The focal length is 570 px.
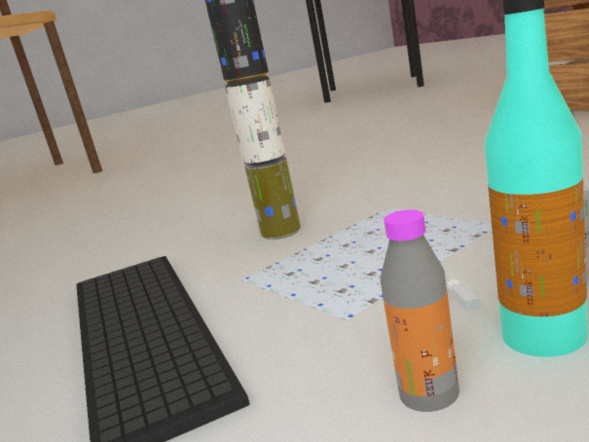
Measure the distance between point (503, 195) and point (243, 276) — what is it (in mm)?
425

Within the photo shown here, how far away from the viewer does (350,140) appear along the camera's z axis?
1.52m

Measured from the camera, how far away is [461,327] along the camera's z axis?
0.55 metres

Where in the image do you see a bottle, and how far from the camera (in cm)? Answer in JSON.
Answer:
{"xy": [535, 194], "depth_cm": 43.3}

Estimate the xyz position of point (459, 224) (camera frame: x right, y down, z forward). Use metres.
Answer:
(0.236, 0.005, 0.807)

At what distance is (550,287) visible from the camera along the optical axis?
45.6 cm

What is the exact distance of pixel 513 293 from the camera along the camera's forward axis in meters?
0.48

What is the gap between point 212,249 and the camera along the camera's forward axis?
0.92 m

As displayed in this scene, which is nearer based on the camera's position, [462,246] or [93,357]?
[93,357]

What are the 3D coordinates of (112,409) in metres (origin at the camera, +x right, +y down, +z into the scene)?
(-0.160, 0.166, 0.522)

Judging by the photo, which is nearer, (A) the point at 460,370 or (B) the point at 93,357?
(A) the point at 460,370

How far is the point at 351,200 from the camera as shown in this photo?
1020 mm

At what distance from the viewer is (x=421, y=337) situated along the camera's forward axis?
1.398ft

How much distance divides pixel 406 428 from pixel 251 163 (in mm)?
515

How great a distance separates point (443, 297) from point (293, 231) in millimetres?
494

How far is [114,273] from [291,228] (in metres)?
0.27

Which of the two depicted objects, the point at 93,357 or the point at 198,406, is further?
the point at 93,357

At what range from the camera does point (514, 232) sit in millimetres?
454
